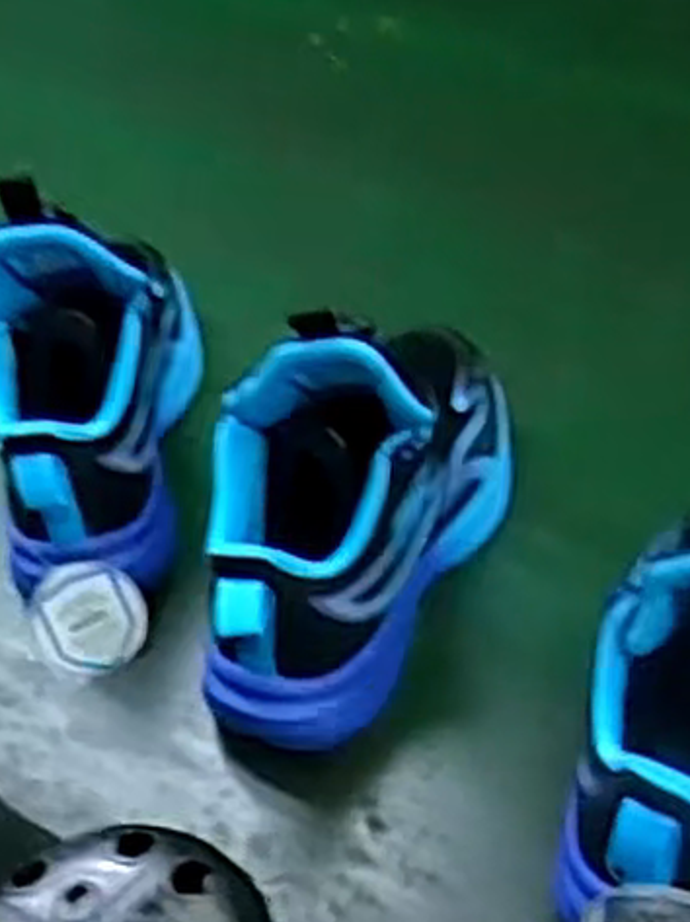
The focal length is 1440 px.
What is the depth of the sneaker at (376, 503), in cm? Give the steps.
Edges: (323, 311), (323, 751)
Physical span across the view: about 18.3 cm
Span in pixels = 751 - 311 = 440 px
Depth = focal length * physical span / span in pixels = 1440 * 18.3 / 440 = 59.9 cm
